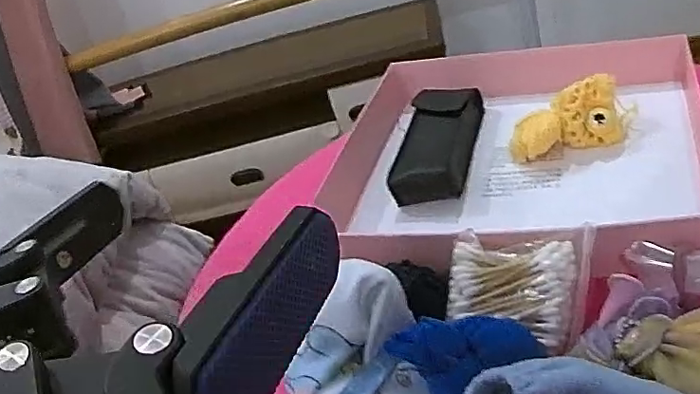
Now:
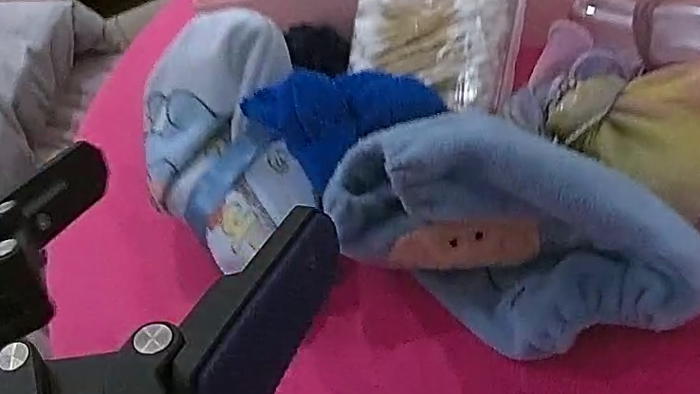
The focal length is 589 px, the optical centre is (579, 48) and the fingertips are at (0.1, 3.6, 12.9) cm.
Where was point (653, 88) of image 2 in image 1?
[690, 325]
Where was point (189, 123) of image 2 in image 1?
[330, 351]
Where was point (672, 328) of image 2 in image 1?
out of view
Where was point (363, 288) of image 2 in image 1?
out of view
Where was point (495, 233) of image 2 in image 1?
out of view
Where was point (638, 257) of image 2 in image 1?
out of view
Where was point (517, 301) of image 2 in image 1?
out of view
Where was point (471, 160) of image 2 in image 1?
[576, 393]
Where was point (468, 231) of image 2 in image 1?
out of view
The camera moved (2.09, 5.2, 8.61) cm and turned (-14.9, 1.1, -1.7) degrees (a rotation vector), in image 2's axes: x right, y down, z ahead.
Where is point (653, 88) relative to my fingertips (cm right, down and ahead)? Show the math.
In image 1: (690, 325)
Lens distortion: too large to triangulate
Estimated depth ≈ 20.7 cm
Right of the camera = (x - centre x) · depth / focal length = (653 - 579) · 20.7 / 589 = 2.6 cm
Down from the camera = (y - centre y) · depth / focal length = (88 - 48) · 20.7 / 589 = 1.4 cm
Offset = (right, down, depth) - fingertips = (2.6, 1.4, 20.7) - (0.1, 3.6, 12.9) = (2.5, -2.2, 7.8) cm
Would the fingertips close on that exact spot? no
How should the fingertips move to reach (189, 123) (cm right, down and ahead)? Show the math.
In image 1: (330, 351)
Lens distortion: too large to triangulate
Estimated depth ≈ 20.2 cm
Right of the camera ≈ -16.1 cm
Down from the camera ≈ 3.1 cm
Offset = (right, down, depth) - fingertips = (-16.1, 3.1, 20.2) - (0.1, 3.6, 12.9) = (-16.2, -0.5, 7.3) cm
Would the fingertips close on that exact spot? no
